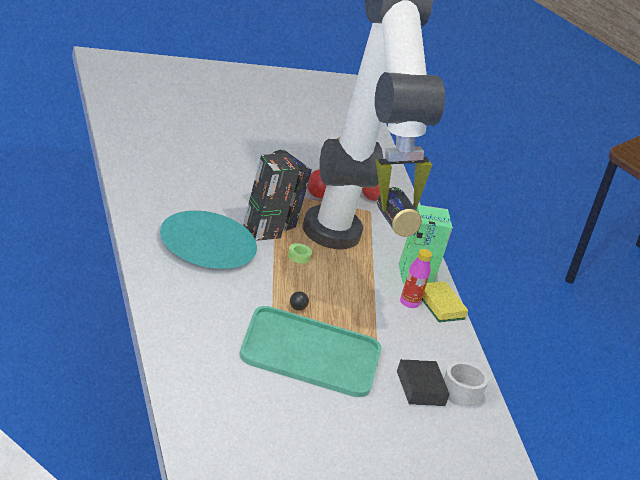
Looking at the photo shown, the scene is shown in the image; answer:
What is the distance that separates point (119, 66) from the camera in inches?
203.63

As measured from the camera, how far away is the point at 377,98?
4.285 m

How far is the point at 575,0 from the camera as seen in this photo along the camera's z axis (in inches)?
292.96

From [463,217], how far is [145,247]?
6.039 ft

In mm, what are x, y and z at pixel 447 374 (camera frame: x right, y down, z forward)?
(273, 288, 4330)

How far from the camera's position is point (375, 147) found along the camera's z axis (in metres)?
4.638

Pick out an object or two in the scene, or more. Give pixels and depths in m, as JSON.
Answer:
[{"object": "box", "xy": [422, 382], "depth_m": 4.305}, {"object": "tray", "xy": [311, 351], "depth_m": 4.357}]

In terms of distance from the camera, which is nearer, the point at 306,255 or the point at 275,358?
the point at 275,358

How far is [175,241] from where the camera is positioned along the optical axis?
14.988ft

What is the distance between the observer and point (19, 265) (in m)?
5.438

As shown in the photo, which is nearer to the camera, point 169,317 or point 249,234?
point 169,317

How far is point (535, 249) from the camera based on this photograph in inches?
241.08

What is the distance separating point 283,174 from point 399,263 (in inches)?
14.34

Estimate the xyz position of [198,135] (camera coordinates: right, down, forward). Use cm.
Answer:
(-30.0, -25.8, 498.6)

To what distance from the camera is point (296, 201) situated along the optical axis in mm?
4686

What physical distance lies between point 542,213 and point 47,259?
1.656m

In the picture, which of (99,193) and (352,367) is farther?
(99,193)

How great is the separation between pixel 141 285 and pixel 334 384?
492 mm
